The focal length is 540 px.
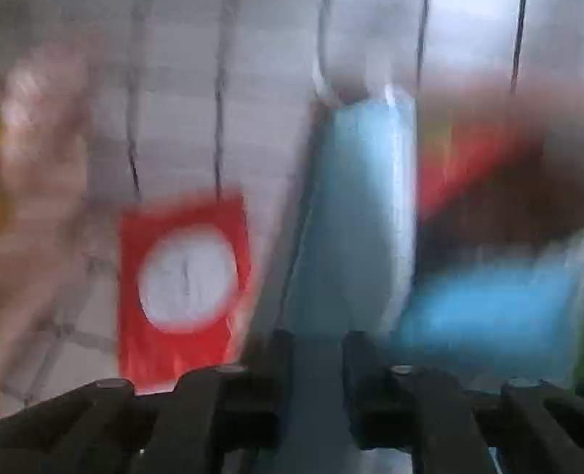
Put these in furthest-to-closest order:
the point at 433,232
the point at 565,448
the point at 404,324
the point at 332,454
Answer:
1. the point at 433,232
2. the point at 404,324
3. the point at 332,454
4. the point at 565,448

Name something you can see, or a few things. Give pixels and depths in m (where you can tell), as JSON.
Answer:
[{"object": "light blue soft pack", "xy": [359, 192]}, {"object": "pink socks", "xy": [17, 221], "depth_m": 0.245}]

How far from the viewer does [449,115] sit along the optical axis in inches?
7.71

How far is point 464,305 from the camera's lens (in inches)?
5.82

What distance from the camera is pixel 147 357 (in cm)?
22.5

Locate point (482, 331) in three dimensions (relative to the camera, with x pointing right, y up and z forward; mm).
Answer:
(52, -26, 140)

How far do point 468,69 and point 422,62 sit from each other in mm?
22

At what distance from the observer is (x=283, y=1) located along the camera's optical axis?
0.800ft

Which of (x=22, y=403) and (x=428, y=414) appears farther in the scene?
(x=22, y=403)

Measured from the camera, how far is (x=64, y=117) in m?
0.245

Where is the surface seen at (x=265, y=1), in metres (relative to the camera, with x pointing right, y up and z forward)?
(-0.014, 0.115, 0.246)

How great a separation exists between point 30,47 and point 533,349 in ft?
1.013

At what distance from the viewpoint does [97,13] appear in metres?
0.265

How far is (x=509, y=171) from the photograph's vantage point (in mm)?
166

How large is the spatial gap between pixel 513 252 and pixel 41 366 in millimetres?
212

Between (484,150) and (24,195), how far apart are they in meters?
0.211

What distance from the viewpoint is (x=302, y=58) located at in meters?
0.250

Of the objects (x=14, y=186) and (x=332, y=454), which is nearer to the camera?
(x=332, y=454)
